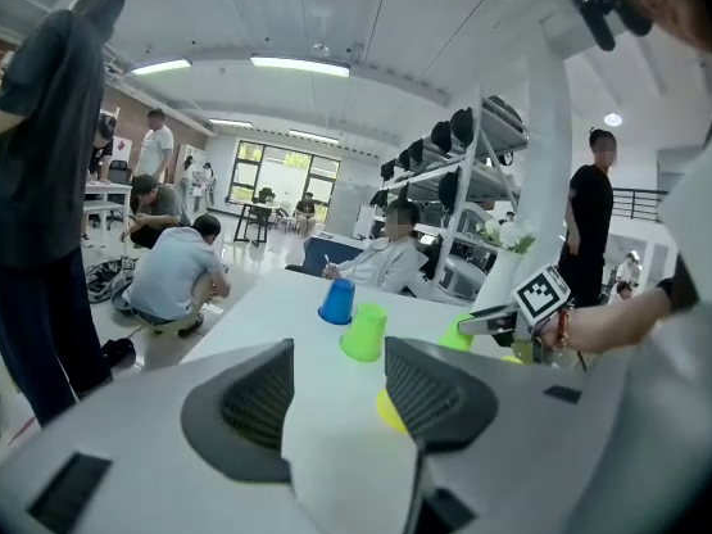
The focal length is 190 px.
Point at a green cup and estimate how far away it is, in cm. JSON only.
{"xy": [359, 344], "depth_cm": 27.3}
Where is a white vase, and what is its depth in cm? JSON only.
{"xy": [494, 294], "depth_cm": 44.8}
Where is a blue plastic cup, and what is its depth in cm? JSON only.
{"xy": [338, 307], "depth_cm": 36.1}
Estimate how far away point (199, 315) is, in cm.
119.5
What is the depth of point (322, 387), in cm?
21.3
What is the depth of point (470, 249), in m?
1.573
